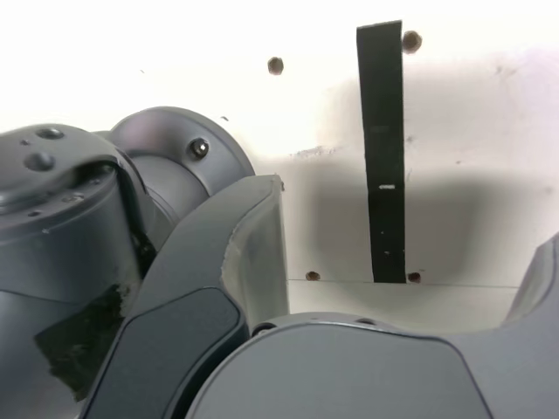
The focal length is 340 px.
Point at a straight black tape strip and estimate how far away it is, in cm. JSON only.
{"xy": [383, 157], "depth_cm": 18.2}
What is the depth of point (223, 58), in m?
0.178
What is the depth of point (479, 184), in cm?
17.6
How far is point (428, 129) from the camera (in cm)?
17.0
